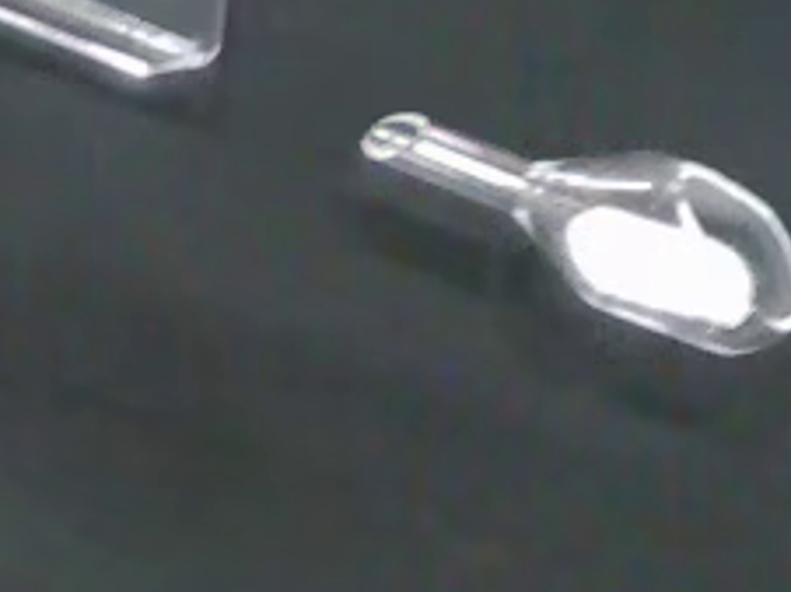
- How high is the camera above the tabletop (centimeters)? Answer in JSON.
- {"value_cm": 32.2}
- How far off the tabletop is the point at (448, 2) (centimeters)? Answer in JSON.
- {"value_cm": 0.0}
